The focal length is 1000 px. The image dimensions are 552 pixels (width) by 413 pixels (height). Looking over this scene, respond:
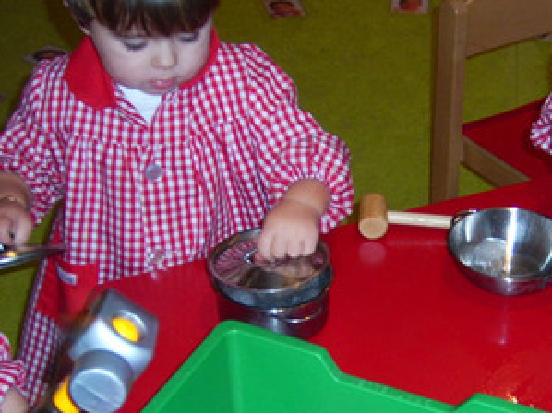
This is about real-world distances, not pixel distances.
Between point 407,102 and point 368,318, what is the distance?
196cm

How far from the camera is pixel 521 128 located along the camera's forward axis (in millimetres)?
1984

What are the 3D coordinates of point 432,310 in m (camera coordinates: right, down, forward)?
(0.18, 0.12, 1.13)

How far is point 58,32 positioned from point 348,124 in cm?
112

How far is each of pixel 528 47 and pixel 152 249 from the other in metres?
2.19

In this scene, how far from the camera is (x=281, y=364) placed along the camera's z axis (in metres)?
0.98

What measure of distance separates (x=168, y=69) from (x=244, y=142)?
189 millimetres

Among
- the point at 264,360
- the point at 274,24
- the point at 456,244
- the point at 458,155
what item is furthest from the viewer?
the point at 274,24

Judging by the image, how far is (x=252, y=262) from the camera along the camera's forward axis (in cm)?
115

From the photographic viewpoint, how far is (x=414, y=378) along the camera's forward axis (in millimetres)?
1043

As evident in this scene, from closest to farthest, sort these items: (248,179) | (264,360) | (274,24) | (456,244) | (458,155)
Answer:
(264,360) → (456,244) → (248,179) → (458,155) → (274,24)

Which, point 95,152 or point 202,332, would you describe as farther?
point 95,152

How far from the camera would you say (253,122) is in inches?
54.4

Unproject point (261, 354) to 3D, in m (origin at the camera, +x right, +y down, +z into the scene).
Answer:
(-0.01, 0.15, 0.99)

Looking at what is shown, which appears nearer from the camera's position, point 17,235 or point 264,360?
point 264,360

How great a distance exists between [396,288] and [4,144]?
22.6 inches

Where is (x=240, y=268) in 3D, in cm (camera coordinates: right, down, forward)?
(-4, 7, 115)

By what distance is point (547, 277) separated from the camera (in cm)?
111

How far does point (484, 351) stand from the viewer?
3.51 ft

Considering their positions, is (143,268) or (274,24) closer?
(143,268)

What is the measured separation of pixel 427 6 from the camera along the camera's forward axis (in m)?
3.55

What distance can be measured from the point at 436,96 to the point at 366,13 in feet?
5.96

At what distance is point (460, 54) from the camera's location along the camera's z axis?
1699 mm
